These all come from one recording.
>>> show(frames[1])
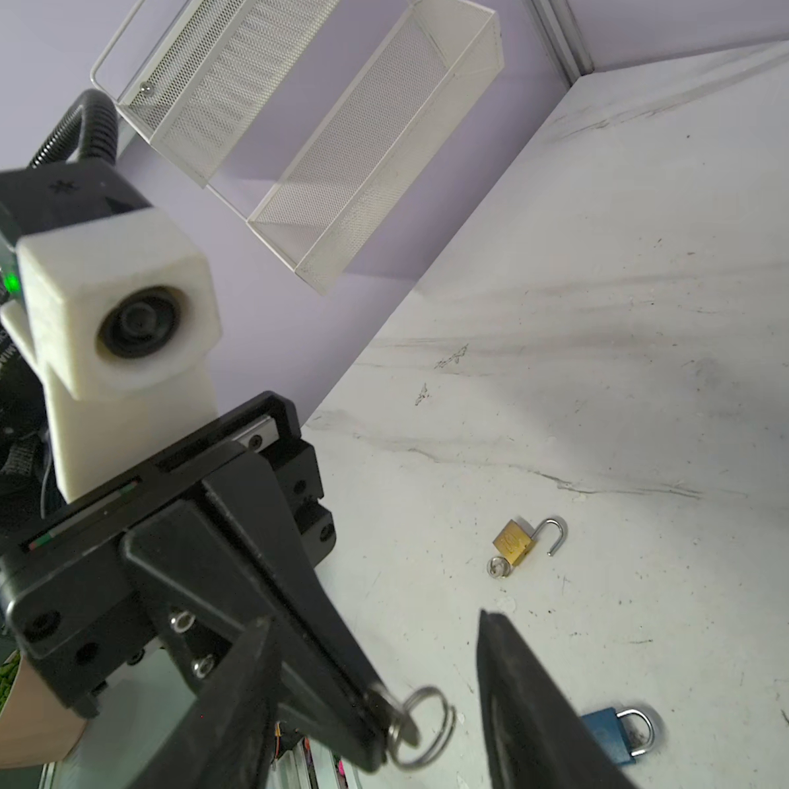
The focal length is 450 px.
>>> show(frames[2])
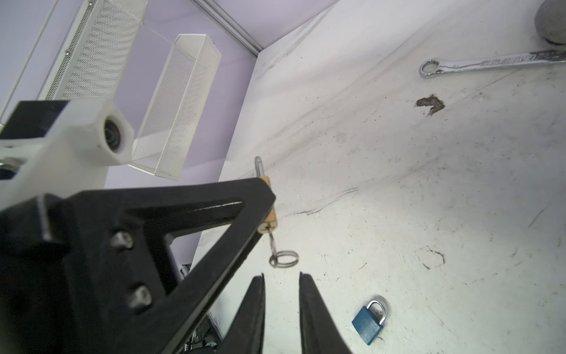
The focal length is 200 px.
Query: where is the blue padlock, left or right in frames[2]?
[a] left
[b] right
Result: b
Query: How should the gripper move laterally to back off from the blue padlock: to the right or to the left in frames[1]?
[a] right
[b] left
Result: b
